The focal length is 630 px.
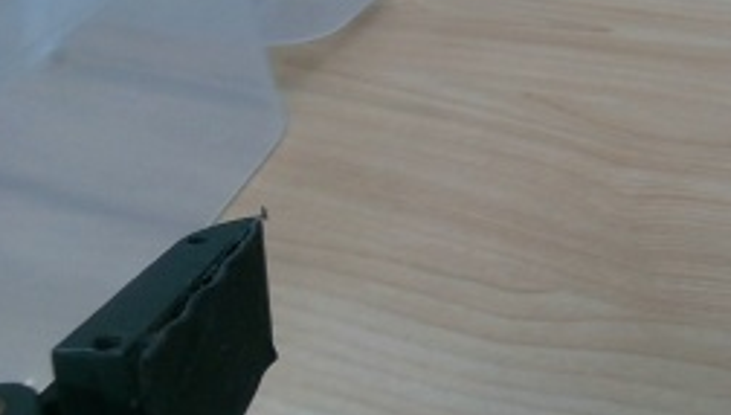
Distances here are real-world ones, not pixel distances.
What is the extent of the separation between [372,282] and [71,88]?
0.101 m

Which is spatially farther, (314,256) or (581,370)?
(314,256)

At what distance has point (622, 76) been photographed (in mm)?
256

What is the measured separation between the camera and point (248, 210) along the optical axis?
0.241 m

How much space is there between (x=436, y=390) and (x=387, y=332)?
0.025 meters

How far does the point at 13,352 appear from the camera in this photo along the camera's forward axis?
201 mm

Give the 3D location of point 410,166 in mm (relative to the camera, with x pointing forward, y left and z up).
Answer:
(241, -18, 15)

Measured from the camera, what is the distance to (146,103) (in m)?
0.202

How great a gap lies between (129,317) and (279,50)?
0.256 meters

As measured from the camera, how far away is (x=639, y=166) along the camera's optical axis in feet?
0.719

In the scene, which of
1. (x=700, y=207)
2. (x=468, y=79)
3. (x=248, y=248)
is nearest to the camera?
(x=248, y=248)

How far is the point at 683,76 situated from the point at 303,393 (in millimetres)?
197

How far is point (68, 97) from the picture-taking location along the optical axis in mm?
178

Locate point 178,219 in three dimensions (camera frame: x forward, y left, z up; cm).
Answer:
(22.5, 6.2, -0.4)

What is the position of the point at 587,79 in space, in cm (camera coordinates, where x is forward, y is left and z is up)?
(25.9, -9.5, 5.5)

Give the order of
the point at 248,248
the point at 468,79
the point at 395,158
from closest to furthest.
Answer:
the point at 248,248 → the point at 395,158 → the point at 468,79

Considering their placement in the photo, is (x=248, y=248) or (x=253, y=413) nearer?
(x=248, y=248)

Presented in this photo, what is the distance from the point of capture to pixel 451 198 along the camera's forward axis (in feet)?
0.741

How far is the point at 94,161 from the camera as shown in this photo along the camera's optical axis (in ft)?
0.633

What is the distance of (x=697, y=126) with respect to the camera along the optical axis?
228 millimetres

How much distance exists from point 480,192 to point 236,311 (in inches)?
5.84

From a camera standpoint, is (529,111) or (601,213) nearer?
(601,213)

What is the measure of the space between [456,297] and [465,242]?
0.89 inches
